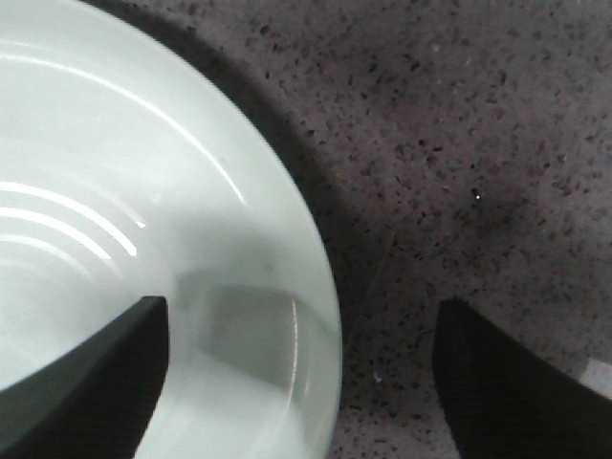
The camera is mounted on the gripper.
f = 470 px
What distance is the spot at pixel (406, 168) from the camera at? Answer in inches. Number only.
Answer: 5.7
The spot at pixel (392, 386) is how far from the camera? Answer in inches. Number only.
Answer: 6.1
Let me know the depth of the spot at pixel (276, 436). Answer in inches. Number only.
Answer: 5.8
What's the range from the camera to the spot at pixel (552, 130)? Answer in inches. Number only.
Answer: 5.7
